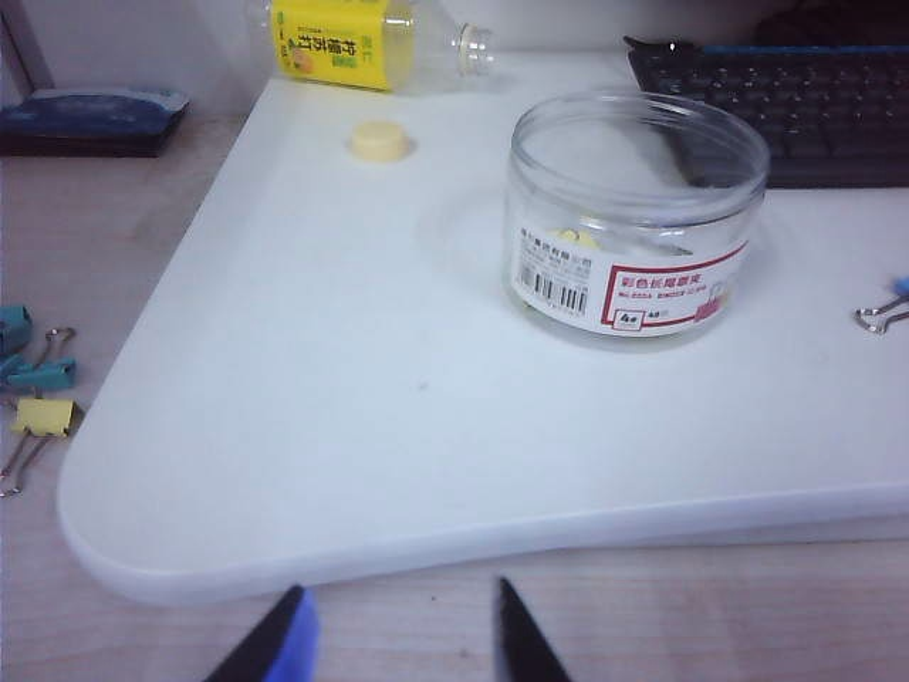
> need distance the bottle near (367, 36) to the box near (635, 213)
11.3 in
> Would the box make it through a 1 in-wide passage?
no
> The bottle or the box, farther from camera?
the bottle
